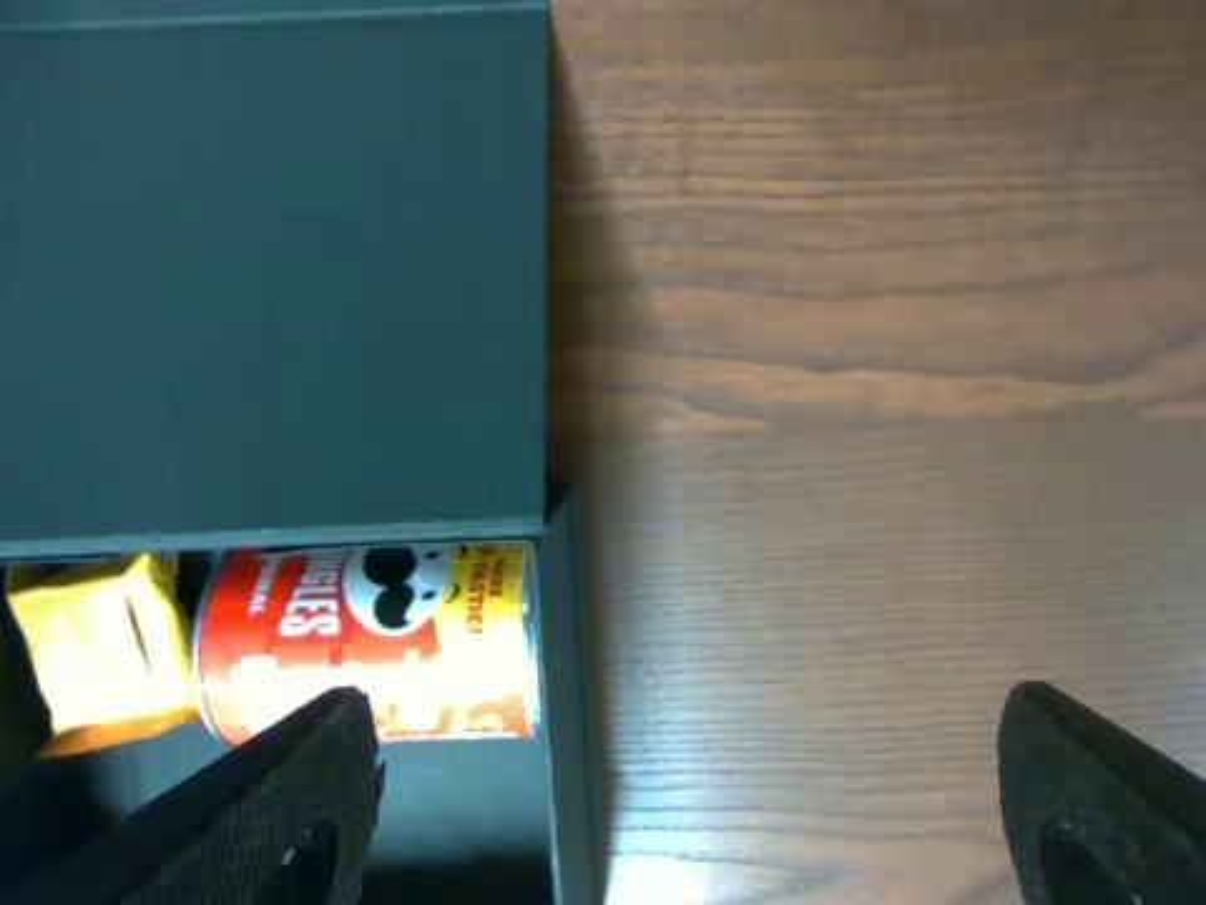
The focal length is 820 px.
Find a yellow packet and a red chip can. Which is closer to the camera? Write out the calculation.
Yellow packet: at (99, 617), depth ~ 27.0 cm
Red chip can: at (390, 619), depth ~ 23.7 cm
Comparison: 23.7 < 27.0
Closer: red chip can
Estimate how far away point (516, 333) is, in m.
0.236
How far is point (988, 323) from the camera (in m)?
0.298
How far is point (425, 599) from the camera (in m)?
0.239
